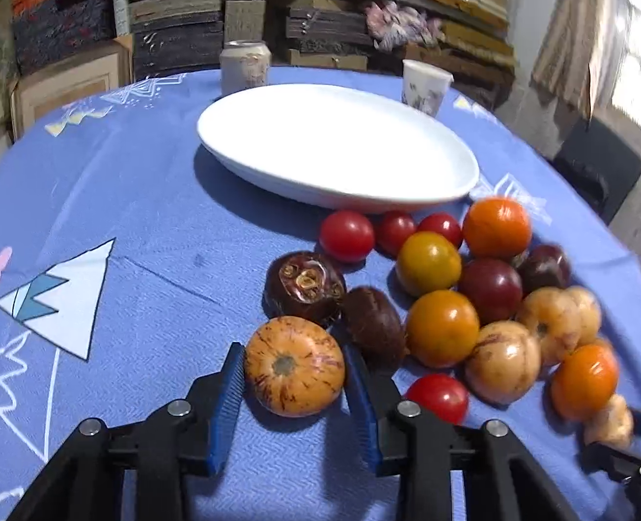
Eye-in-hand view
Input: How far does point [377, 294] lie from the point of view of this shot?
Output: 12.7 centimetres
Input: How far does point [235, 34] lie from the point of view of this shot?
Output: 98.1 centimetres
Input: How far does point [339, 423] lie from the point of view of this shot?
Output: 11.8 centimetres
